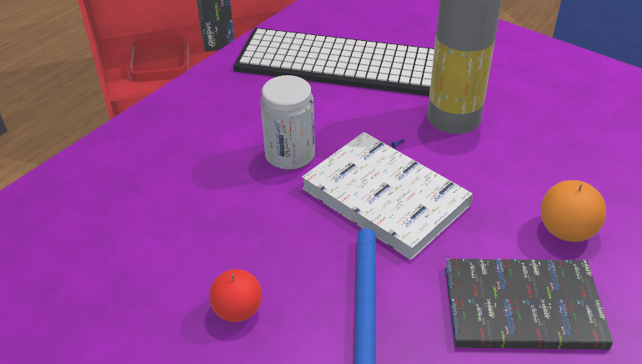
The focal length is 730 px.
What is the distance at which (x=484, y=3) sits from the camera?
0.998 meters

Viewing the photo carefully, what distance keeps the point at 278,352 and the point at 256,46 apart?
2.099 ft

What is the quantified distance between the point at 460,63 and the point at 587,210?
285 mm

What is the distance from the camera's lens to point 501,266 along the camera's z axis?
3.074 feet

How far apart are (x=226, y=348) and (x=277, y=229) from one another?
200mm

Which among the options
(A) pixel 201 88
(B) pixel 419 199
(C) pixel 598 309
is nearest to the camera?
(C) pixel 598 309

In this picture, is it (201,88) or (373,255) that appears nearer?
(373,255)

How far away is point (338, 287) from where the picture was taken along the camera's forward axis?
0.936 meters

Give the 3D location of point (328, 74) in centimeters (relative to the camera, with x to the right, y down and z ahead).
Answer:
(1.4, -18.6, 125.5)

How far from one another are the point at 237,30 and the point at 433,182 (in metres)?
1.341

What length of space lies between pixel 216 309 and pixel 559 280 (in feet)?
1.416

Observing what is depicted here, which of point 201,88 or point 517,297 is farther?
point 201,88

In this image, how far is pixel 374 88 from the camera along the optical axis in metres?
1.242

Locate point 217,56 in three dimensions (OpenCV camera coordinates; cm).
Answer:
(-18.9, -22.9, 132.6)

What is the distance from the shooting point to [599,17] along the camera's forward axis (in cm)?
250.9

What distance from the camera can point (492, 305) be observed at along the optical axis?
89.3 cm

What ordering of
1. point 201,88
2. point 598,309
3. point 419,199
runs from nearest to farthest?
point 598,309 → point 419,199 → point 201,88

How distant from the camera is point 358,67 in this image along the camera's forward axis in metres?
1.265

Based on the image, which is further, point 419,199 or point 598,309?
point 419,199

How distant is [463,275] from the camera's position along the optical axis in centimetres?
92.7

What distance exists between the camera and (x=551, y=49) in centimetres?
132.7

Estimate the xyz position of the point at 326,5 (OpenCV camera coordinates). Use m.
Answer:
(0.011, -0.354, 1.453)

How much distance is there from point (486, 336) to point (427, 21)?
737 millimetres
